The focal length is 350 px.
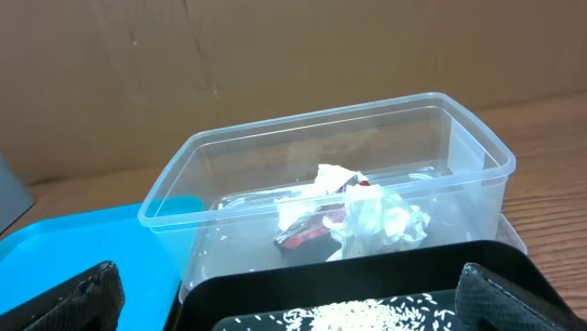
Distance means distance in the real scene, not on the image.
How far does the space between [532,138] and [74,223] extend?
2.175 feet

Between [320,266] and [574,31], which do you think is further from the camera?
[574,31]

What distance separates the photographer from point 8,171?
569mm

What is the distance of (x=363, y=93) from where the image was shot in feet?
1.944

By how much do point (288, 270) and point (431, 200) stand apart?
13.0 cm

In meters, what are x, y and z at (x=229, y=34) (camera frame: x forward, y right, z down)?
(0.546, -0.101, -0.208)

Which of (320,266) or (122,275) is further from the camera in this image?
(122,275)

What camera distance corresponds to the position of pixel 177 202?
363 mm

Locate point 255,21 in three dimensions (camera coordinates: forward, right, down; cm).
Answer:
(53.6, -5.9, -22.5)

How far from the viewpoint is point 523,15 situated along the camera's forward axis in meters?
0.529

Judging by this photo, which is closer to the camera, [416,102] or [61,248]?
[416,102]

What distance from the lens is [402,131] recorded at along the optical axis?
42.8cm

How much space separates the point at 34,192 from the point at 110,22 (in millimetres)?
370

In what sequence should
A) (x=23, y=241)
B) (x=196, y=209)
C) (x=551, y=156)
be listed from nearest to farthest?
(x=196, y=209)
(x=551, y=156)
(x=23, y=241)

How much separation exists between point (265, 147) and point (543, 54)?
18.73 inches

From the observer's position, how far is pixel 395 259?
29.3 centimetres

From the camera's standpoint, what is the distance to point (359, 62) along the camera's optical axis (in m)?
0.566

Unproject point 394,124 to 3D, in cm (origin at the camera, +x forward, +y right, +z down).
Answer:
(42.5, 12.1, -4.9)

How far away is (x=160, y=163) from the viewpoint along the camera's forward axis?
0.665 meters

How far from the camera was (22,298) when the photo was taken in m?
0.395

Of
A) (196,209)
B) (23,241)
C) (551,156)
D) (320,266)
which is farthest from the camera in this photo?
(23,241)

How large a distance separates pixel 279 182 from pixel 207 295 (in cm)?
19.9

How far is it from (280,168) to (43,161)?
514 millimetres
